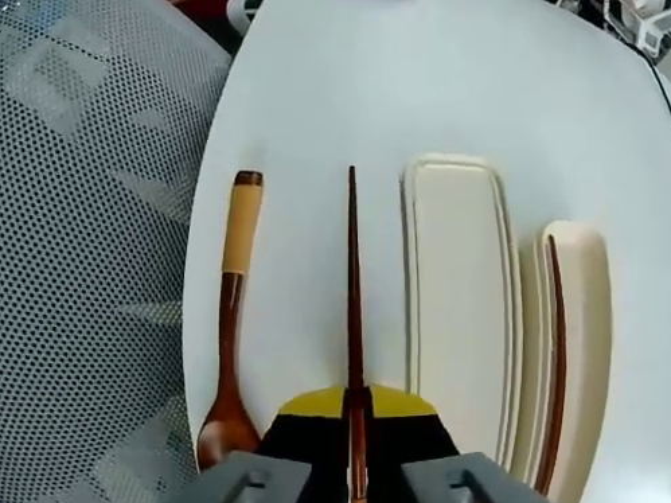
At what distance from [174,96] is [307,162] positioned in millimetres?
111

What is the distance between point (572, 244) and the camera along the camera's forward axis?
0.384 feet

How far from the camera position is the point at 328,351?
0.128 metres

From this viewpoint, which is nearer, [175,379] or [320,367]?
[320,367]

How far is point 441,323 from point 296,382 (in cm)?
7.5

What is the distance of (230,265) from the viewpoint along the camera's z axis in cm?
13.4

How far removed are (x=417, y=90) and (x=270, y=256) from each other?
0.136 meters

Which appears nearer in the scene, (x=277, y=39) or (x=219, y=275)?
(x=219, y=275)

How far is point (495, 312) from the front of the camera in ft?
0.404

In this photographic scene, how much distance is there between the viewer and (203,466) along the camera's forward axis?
10.3 cm

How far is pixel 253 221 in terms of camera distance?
142 mm

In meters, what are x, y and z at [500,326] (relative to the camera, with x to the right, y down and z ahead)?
(0.082, 0.037, 0.121)

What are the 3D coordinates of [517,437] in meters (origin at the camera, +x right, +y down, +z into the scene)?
(0.096, 0.100, 0.105)

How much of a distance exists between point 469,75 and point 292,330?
0.202 metres

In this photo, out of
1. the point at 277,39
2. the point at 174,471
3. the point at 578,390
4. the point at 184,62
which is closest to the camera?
the point at 578,390

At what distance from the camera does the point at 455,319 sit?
12.5 cm

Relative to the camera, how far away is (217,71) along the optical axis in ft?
0.583

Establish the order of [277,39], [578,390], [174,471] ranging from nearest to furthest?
1. [578,390]
2. [174,471]
3. [277,39]

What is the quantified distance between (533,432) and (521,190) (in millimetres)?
138

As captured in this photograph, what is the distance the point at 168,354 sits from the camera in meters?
0.150

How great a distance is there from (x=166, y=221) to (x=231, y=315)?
8.1cm

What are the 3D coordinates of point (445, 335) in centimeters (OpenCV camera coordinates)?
(5.2, 4.0, 12.4)
